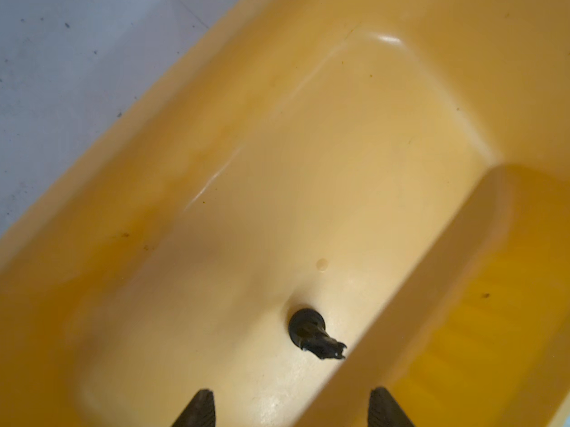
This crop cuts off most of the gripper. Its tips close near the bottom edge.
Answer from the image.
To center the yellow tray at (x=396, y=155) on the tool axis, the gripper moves 5.5 cm to the right and 5.1 cm up.
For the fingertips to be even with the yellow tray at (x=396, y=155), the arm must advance 9.7 cm.
